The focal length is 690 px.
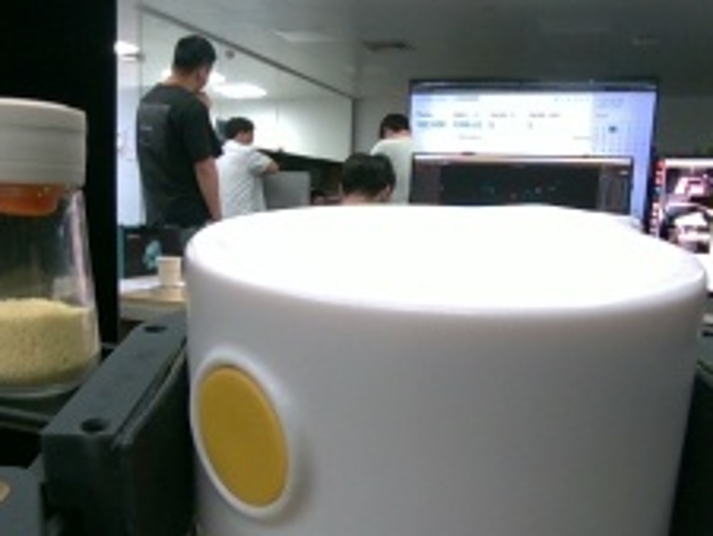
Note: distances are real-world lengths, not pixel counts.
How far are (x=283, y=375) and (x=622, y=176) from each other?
1987 mm

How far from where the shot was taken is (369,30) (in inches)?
183.34

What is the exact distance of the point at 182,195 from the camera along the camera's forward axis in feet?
10.189

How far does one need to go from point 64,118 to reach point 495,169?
174.2 cm

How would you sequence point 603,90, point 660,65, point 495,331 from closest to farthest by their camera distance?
point 495,331 → point 603,90 → point 660,65

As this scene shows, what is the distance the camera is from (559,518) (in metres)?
0.056

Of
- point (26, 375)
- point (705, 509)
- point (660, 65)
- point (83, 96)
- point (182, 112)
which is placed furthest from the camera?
point (660, 65)

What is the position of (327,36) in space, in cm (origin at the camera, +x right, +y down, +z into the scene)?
(-20.2, -161.9, 494.5)

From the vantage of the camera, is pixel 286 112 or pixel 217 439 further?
pixel 286 112

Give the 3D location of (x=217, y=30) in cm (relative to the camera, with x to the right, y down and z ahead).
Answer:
(-99.5, -168.6, 500.7)

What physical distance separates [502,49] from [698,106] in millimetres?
1520

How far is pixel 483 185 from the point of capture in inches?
77.77

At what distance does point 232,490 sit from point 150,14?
5146 millimetres

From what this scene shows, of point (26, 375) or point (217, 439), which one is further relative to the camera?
point (26, 375)

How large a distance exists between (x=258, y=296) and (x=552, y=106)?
13.050ft

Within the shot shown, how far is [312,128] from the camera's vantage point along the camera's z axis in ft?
17.248

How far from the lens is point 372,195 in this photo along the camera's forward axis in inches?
90.74

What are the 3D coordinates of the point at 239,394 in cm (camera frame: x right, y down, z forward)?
(-1.0, 1.1, 6.0)

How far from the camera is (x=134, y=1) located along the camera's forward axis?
15.007 ft

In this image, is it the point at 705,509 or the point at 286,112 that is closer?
the point at 705,509

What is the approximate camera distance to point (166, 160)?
3.068 meters

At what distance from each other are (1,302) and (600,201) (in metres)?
1.805

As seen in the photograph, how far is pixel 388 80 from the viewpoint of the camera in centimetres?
507.3
